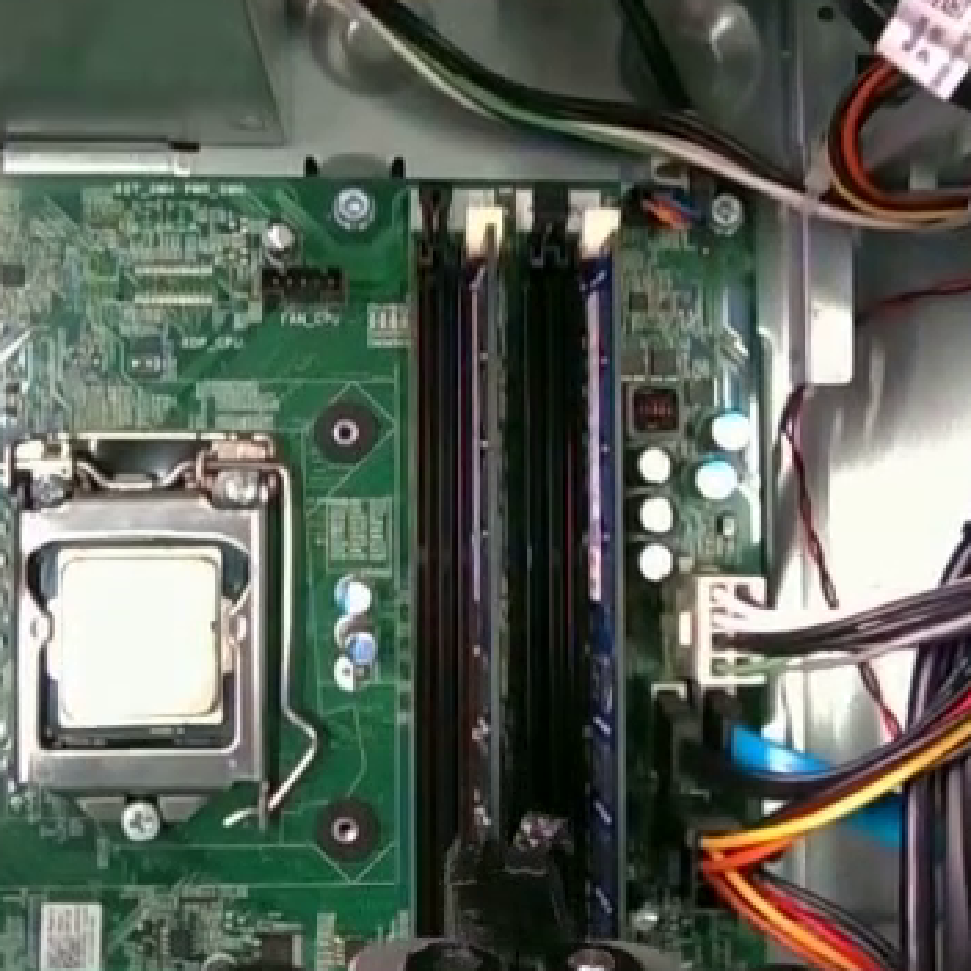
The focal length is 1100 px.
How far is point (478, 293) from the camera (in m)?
0.207
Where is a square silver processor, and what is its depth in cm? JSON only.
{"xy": [136, 657], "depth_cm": 20.1}
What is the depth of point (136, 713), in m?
0.201
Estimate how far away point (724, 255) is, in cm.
21.4
